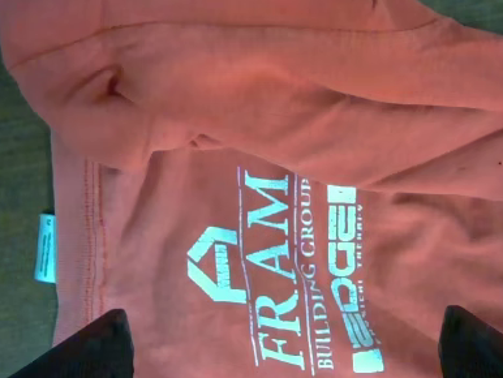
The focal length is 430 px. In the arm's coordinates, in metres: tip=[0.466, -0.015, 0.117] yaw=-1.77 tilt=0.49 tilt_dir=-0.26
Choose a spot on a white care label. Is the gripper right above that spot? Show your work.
White care label: pixel (46, 250)
Where the gripper would land: (279, 254)
Offset right in the picture ≈ -0.118 m
Offset up in the picture ≈ 0.000 m
Picture right, in the arm's axes = (cos(yaw), sin(yaw)) = (cos(-1.77), sin(-1.77)) = (-0.198, -0.980)
Picture up, in the arm's axes = (-sin(yaw), cos(yaw)) = (0.980, -0.198)
Move = offset right × picture right + offset up × picture up = -0.118 × (-0.198, -0.980) + 0.000 × (0.980, -0.198) = (0.023, 0.116) m
New position = tip + move = (0.466, -0.015) + (0.023, 0.116) = (0.489, 0.101) m
Length of the move = √(0.023² + 0.116²) = 0.118 m
Lined up (within 0.02 m)? 0.118 ≥ 0.02, so no
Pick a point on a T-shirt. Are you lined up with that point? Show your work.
T-shirt: pixel (347, 164)
Where the gripper would land: (279, 254)
Offset right in the picture ≈ 0.032 m
Offset up in the picture ≈ 0.044 m
Picture right, in the arm's axes = (cos(yaw), sin(yaw)) = (cos(-1.77), sin(-1.77)) = (-0.198, -0.980)
Picture up, in the arm's axes = (-sin(yaw), cos(yaw)) = (0.980, -0.198)
Move = offset right × picture right + offset up × picture up = 0.032 × (-0.198, -0.980) + 0.044 × (0.980, -0.198) = (0.037, -0.040) m
New position = tip + move = (0.466, -0.015) + (0.037, -0.040) = (0.503, -0.055) m
Length of the move = √(0.037² + (-0.040)²) = 0.054 m
Lined up (within 0.02 m)? 0.054 ≥ 0.02, so no
